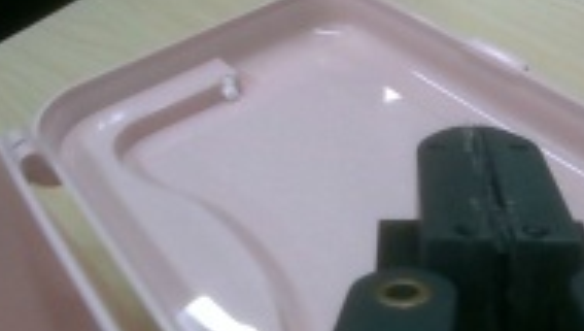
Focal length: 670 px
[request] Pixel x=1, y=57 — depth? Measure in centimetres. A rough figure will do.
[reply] It's about 56 cm away.
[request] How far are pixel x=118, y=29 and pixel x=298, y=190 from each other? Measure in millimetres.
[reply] Estimated: 271 mm.
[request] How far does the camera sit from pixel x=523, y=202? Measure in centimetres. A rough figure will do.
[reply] Maybe 8 cm.
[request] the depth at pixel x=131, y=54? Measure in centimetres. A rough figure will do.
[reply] Approximately 51 cm.
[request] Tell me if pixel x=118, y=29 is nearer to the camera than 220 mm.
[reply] No
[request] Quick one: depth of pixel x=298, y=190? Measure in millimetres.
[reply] Approximately 343 mm.
